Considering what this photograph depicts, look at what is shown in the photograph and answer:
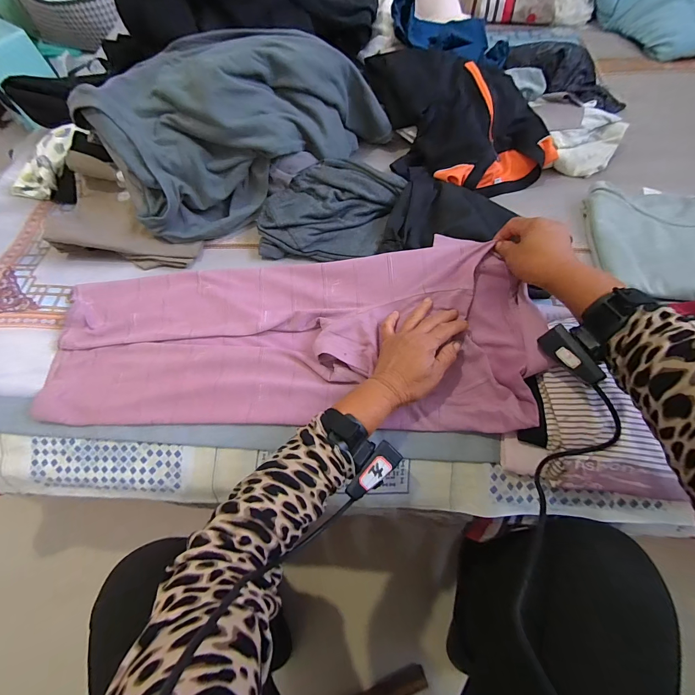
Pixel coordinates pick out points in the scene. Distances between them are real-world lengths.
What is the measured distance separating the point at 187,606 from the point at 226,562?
37 millimetres

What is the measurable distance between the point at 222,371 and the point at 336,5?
0.68m

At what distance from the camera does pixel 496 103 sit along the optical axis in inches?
23.44

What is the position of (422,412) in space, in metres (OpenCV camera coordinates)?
(0.097, 0.084, 0.435)

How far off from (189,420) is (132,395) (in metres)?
0.09

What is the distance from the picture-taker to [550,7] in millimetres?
849

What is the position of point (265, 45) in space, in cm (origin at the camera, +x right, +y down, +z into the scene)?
(-12.5, -46.0, 51.4)

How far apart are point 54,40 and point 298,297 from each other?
6.758 feet

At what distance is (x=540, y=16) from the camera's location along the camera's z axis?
0.86m

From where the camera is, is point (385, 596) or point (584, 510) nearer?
point (584, 510)

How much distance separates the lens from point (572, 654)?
15.51 inches

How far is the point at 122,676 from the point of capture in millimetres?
202

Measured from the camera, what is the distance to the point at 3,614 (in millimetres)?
1140

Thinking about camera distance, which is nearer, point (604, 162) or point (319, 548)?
point (604, 162)

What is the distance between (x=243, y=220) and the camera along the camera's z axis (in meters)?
0.59

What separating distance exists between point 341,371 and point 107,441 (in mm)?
335

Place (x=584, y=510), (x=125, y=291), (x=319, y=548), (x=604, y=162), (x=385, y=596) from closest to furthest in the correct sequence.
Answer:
(x=584, y=510)
(x=125, y=291)
(x=604, y=162)
(x=385, y=596)
(x=319, y=548)

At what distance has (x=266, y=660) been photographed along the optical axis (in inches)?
10.15

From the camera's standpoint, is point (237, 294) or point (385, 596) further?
point (385, 596)

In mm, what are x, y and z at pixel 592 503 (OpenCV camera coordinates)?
(298, 190, 410)

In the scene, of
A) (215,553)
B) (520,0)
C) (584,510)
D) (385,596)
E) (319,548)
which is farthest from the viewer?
(319,548)

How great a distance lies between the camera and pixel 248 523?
0.935 ft

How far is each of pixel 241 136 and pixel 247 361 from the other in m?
0.35
